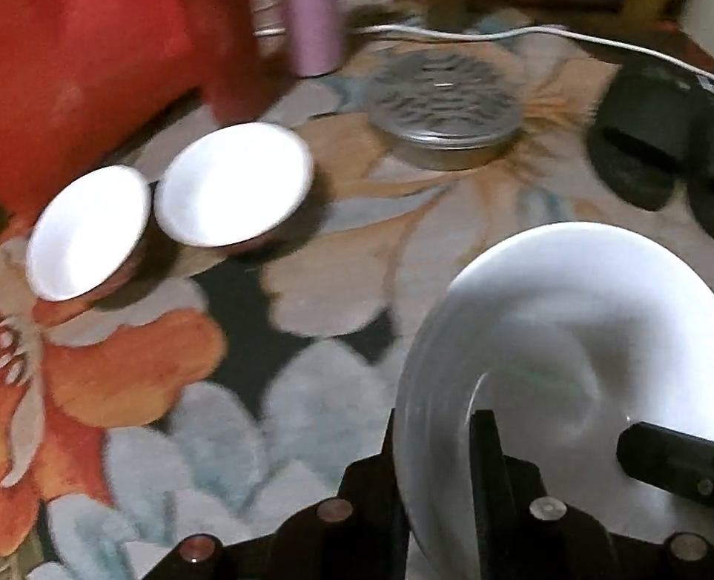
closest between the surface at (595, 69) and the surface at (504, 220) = surface at (504, 220)
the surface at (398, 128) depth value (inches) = 13.3
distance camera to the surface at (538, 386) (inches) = 5.3
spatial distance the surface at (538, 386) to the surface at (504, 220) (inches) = 8.9
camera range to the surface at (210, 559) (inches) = 2.6
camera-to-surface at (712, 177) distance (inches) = 12.1
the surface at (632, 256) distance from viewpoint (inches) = 4.4
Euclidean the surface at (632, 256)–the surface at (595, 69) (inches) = 17.6
